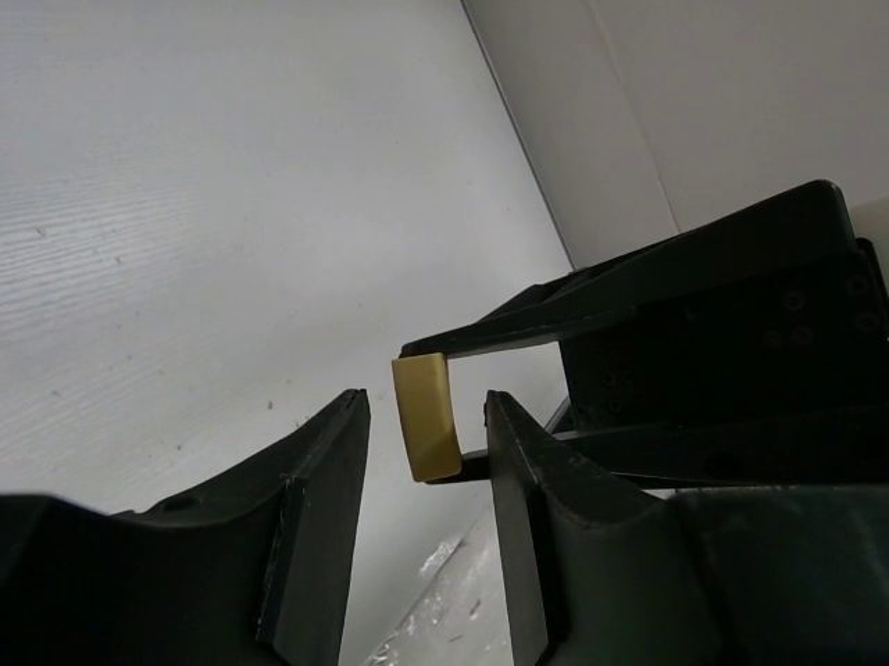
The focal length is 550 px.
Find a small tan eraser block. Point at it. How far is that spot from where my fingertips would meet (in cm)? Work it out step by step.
Where the fingertips would meet: pixel (427, 400), depth ≈ 14.9 cm
Small tan eraser block: pixel (421, 375), depth ≈ 14.2 cm
Ahead = object depth - fingertip depth = 14.2 - 14.9 = -0.7 cm
Right of the fingertips ≈ -0.1 cm
Down from the fingertips ≈ -0.7 cm
Total distance = √(ahead² + right² + down²) = √((-0.7)² + (-0.1)² + (-0.7)²) = 1.0 cm
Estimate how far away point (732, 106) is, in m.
0.722
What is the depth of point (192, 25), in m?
0.414
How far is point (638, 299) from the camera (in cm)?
15.3
